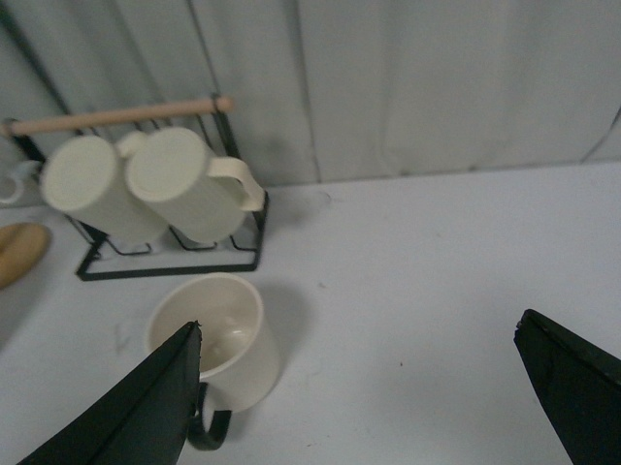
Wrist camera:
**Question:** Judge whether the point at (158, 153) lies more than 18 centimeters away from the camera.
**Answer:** Yep

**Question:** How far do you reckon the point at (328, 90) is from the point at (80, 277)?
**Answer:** Roughly 37.0 centimeters

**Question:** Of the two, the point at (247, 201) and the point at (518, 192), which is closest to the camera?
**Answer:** The point at (247, 201)

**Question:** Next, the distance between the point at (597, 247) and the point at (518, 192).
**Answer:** Roughly 10.8 centimeters

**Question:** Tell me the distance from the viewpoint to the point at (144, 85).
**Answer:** Roughly 42.0 centimeters

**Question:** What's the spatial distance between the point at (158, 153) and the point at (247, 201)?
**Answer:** Roughly 9.6 centimeters

